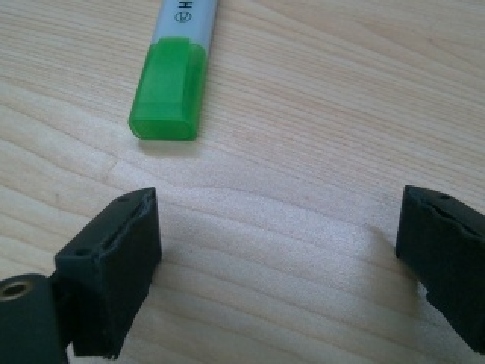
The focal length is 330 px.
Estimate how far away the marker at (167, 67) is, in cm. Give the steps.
Actual size ≈ 2.4 cm
Edge pixels: (144, 63), (205, 74)
Size in the image = √((205 - 144)² + (74 - 63)²) = 62 px
Distance from the camera = focal length · actual size / size in the image = 330 · 2.4 / 62 = 12.8 cm
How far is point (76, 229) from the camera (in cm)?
11.0
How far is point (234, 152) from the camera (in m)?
0.13
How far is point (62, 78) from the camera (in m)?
0.14
